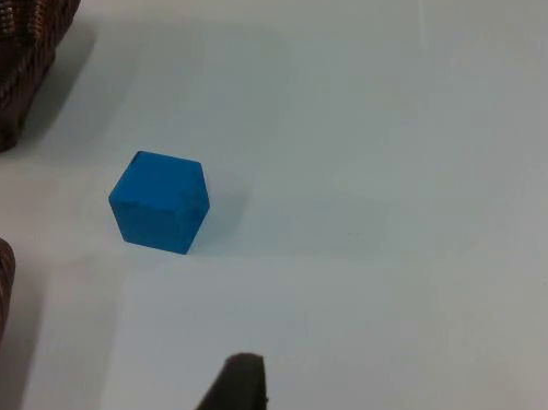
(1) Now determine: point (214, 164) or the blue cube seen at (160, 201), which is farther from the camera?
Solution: Point (214, 164)
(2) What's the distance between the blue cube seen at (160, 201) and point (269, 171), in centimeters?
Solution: 11 cm
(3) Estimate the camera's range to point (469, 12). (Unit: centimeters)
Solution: 66 cm
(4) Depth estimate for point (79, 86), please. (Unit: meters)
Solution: 0.61 m
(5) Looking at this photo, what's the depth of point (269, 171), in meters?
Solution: 0.53 m
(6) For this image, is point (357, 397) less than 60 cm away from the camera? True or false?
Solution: True
